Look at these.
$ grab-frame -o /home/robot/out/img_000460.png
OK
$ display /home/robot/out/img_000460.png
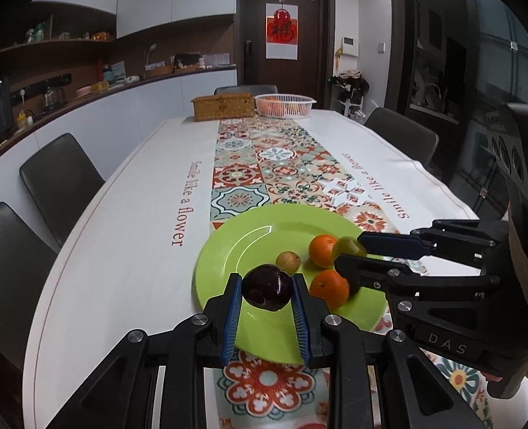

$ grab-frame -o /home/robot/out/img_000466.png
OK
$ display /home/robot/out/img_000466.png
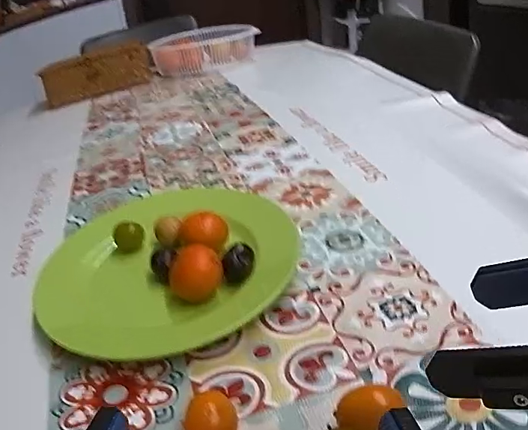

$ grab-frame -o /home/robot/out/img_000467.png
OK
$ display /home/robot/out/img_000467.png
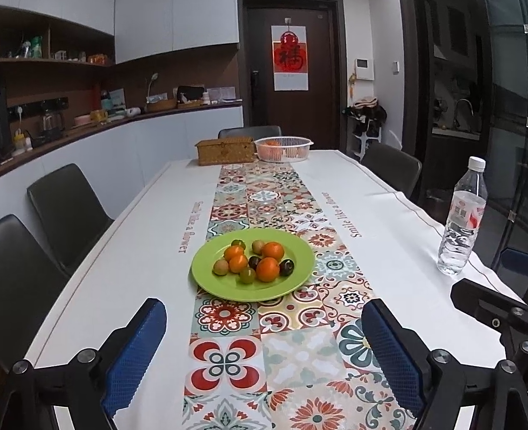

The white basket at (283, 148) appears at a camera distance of 1099 millimeters.
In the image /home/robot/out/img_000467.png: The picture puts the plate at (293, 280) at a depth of 416 millimeters.
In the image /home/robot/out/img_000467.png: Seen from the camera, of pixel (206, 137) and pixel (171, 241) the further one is pixel (206, 137).
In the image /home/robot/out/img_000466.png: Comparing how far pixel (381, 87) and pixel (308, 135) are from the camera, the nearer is pixel (308, 135).
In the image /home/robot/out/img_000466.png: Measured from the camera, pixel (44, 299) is 331 millimeters away.
